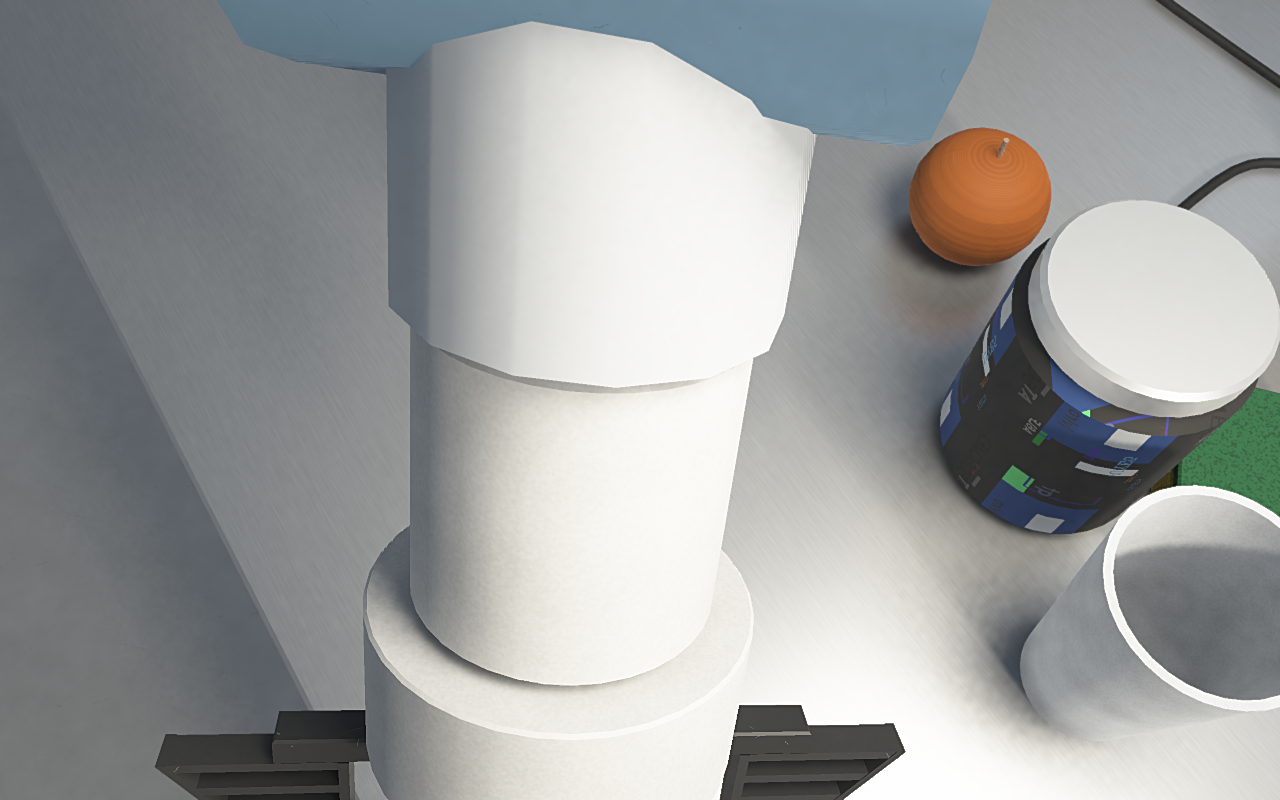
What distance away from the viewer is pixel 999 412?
1.324ft

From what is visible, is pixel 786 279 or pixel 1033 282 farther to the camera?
pixel 1033 282

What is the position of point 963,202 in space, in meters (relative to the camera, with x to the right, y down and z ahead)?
(0.137, -0.084, 0.467)

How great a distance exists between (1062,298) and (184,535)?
3.614 feet

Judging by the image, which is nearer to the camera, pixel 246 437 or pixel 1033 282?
pixel 1033 282

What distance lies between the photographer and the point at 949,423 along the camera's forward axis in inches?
17.74

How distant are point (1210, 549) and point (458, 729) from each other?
0.291m

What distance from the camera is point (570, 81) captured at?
0.416 ft

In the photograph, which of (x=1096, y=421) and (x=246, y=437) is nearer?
(x=1096, y=421)

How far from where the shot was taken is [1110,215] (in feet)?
1.241

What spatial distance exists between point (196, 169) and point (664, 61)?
454 millimetres

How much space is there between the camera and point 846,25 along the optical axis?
0.383 feet

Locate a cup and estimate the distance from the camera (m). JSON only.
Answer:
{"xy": [1176, 609], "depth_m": 0.394}

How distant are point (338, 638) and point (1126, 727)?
284mm

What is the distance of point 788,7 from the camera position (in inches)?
4.57

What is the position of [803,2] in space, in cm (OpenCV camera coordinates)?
(1.7, -4.2, 11.6)

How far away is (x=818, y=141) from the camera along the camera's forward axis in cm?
54.1

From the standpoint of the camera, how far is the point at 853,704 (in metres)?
0.416
